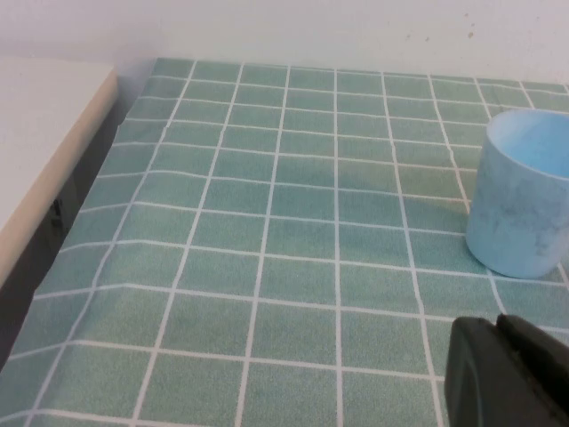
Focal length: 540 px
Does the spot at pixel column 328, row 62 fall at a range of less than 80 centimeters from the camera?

Yep.

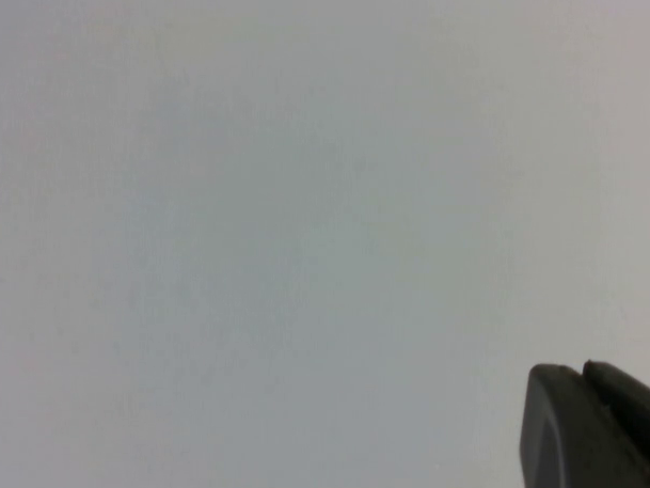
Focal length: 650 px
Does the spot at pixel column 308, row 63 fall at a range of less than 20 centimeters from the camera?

Nope.

